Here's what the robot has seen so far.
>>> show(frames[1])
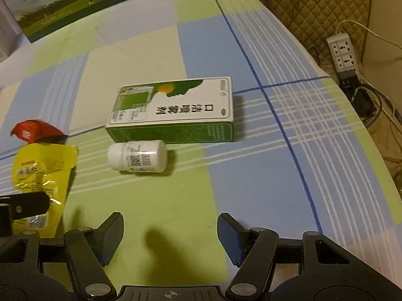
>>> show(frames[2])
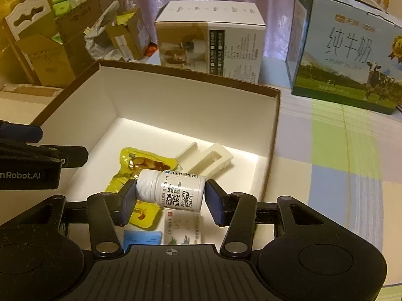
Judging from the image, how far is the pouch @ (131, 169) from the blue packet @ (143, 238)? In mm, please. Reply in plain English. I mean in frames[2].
Around 90 millimeters.
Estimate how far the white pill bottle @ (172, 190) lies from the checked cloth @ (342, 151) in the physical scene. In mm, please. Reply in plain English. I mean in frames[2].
They're about 307 millimeters apart.
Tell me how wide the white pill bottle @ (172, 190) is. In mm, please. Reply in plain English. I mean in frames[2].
Approximately 23 millimeters.
